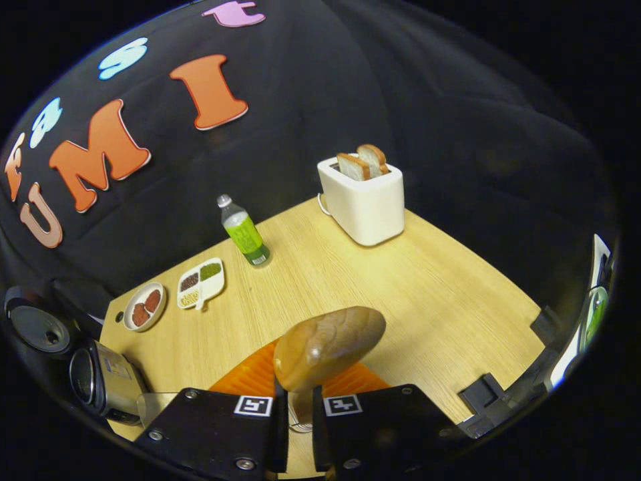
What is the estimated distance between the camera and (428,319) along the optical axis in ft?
0.980

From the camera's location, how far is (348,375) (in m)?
0.092

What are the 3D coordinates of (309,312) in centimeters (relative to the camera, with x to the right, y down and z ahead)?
(-1.8, 15.3, 38.0)

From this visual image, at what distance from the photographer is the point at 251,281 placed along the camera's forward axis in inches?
19.17

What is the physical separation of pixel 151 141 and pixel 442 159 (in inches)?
37.27

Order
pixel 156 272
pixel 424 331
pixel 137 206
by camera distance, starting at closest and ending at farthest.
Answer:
pixel 424 331 → pixel 137 206 → pixel 156 272

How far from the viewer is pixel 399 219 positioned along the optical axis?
0.431 meters

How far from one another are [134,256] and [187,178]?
413 mm

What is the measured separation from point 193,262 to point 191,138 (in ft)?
1.529

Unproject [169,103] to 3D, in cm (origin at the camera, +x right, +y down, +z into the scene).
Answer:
(-42.4, -47.1, 37.7)

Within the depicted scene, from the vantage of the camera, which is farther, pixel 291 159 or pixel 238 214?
pixel 291 159

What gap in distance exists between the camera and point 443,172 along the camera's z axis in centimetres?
63.3

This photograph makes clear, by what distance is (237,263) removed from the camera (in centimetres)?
55.8

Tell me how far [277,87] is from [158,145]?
0.424 metres

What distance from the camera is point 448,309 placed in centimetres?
29.9

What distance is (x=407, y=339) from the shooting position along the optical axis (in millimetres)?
283

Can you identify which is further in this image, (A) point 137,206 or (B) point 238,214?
(A) point 137,206

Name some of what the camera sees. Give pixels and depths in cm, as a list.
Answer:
- wooden spoon (327, 347): 7.7 cm
- table (401, 280): 38.0 cm
